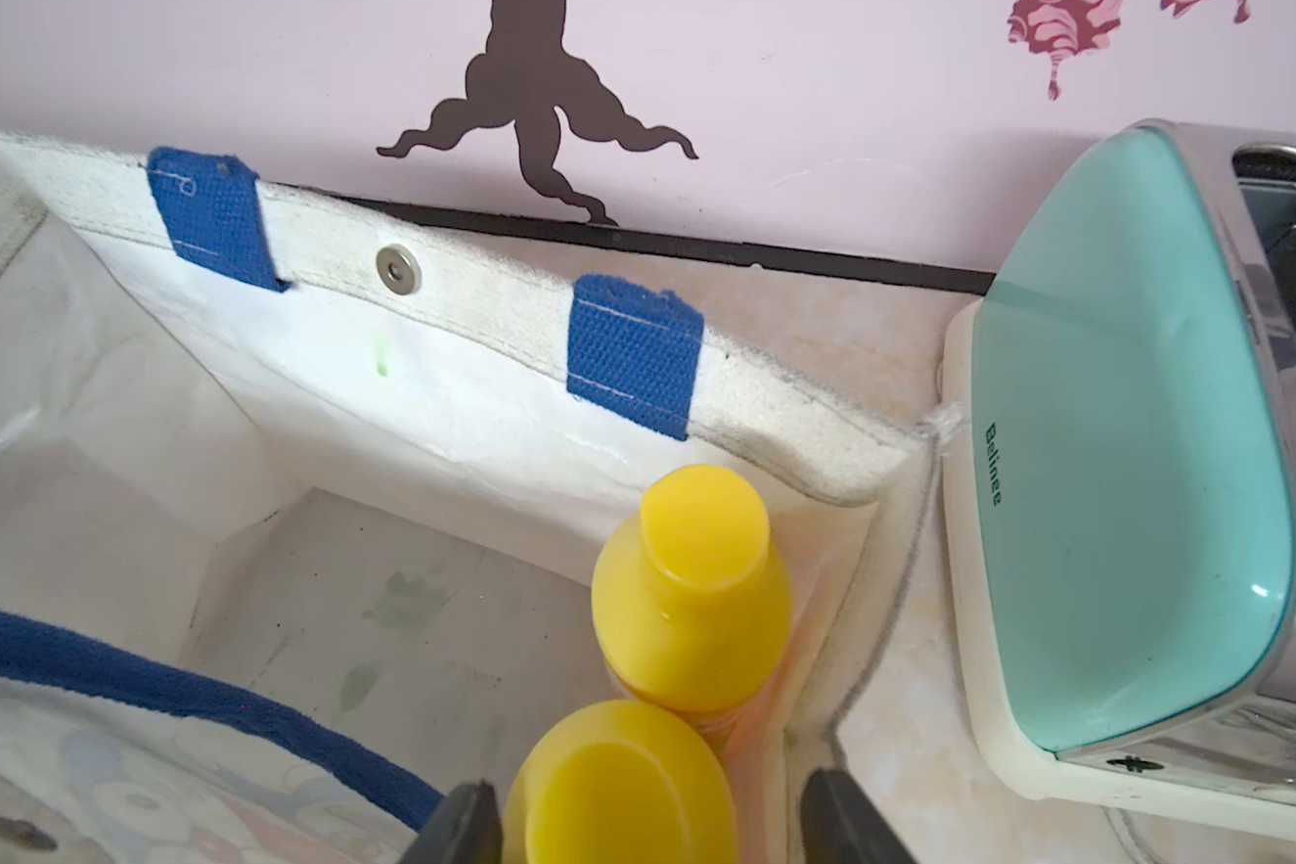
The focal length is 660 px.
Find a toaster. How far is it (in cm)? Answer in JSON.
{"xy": [1278, 363], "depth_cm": 21.5}
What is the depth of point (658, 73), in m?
0.449
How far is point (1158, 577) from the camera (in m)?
0.224
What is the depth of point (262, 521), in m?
0.368
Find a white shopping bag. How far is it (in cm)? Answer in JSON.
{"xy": [197, 466], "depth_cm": 31.1}
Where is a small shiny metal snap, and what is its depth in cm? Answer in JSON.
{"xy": [398, 270], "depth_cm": 20.2}
